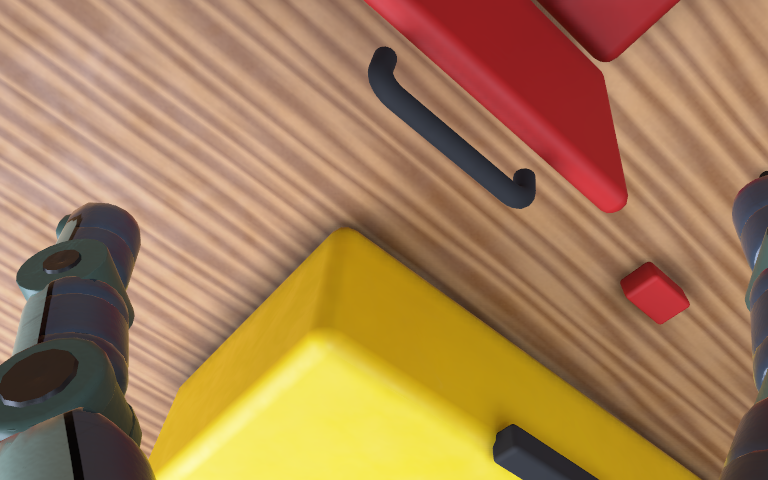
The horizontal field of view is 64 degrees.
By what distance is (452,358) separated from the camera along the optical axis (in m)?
0.587

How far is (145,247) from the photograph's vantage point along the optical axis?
66.5 cm

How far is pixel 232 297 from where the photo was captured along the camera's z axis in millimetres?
699

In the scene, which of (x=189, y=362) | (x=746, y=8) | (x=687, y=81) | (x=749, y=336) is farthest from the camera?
(x=189, y=362)

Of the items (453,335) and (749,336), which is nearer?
(453,335)

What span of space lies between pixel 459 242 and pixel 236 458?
30.3 cm

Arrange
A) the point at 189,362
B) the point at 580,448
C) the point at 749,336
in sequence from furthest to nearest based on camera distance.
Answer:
the point at 189,362, the point at 749,336, the point at 580,448

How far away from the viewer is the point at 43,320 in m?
0.070

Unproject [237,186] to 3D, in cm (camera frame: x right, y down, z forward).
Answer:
(-14.7, -5.4, 61.5)

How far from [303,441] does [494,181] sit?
1.149 feet

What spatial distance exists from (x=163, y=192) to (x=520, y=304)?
0.399 metres

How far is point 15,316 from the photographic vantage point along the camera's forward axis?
735 millimetres

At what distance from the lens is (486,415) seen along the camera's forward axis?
1.852 feet

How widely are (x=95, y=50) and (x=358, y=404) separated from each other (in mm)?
387

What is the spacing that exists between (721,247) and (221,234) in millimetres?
517

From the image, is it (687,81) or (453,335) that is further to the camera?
(453,335)

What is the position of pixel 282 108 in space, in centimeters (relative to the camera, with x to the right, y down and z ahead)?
(-9.3, -12.1, 56.4)

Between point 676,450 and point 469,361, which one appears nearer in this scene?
point 469,361

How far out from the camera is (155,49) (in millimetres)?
539

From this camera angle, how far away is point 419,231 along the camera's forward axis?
0.633 meters

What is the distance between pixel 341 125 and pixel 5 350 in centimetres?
53.8

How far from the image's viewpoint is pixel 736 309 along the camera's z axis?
66.8 centimetres

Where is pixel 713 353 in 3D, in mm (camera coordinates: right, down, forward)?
(380, 131, 706)
